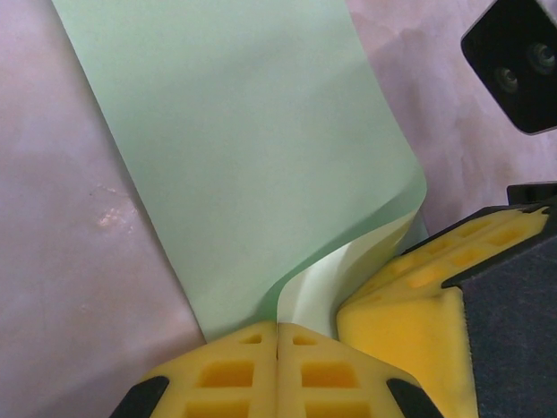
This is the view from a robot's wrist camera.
Input: What's the distance to the sheet at x=244, y=156 from the camera position?
Output: 0.098 m
Input: What's the camera's distance to the spot at pixel x=198, y=105?
Output: 0.091 m
Input: In this image, which is closer: the spot at pixel x=139, y=25 or the spot at pixel x=435, y=183?
Output: The spot at pixel x=139, y=25
Input: Give me the depth of the spot at pixel x=52, y=232.
Output: 0.070 m
Input: What distance separates the spot at pixel x=94, y=30 from the camera?
Output: 0.079 m
Input: Can you measure the spot at pixel x=94, y=30 to the sheet at x=244, y=156?
Output: 0.046 m
Input: How far into the scene is the spot at pixel x=378, y=363, counting from the camera?
Output: 0.069 m
